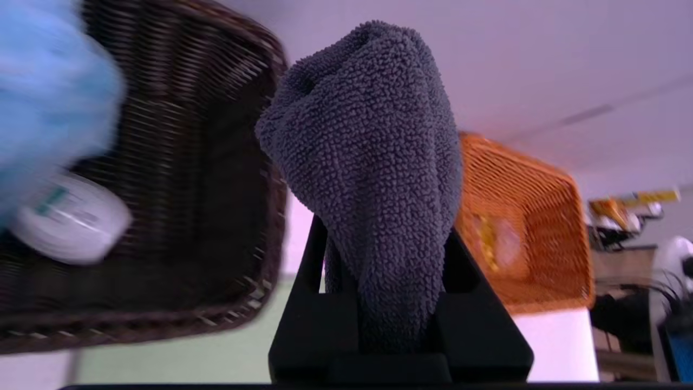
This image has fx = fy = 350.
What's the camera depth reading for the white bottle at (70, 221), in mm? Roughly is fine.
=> 204 mm.
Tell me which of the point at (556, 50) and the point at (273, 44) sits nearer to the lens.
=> The point at (273, 44).
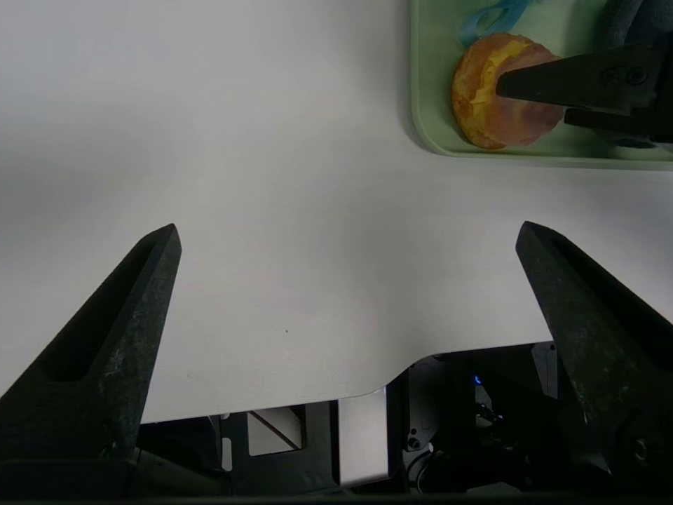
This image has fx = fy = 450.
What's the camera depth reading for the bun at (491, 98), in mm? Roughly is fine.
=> 295 mm.
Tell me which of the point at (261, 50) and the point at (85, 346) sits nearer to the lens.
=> The point at (85, 346).
